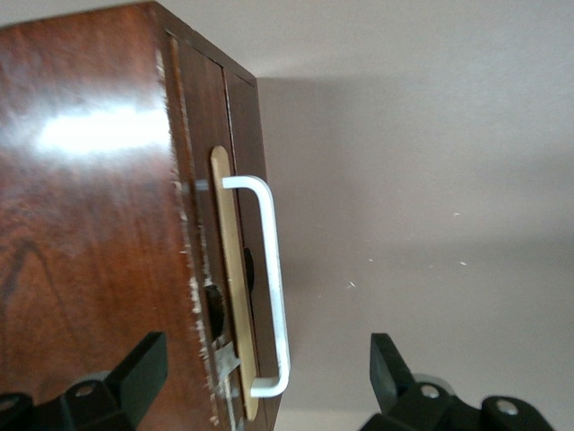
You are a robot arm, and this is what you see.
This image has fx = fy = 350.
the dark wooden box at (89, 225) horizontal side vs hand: left
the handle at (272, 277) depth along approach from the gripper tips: 8 cm
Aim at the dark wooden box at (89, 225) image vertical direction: up
